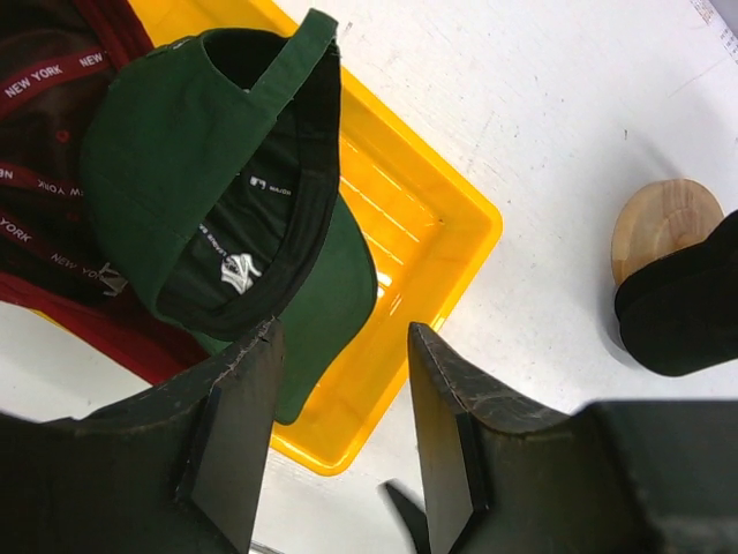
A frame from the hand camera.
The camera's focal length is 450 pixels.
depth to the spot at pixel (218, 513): 0.086 m
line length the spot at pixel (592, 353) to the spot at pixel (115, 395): 0.461 m
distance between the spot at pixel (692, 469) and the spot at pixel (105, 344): 0.252 m
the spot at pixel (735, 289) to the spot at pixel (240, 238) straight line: 0.397 m
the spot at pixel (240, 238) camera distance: 0.342 m
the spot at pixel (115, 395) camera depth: 0.340 m
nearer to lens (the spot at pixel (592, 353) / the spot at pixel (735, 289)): the spot at pixel (735, 289)
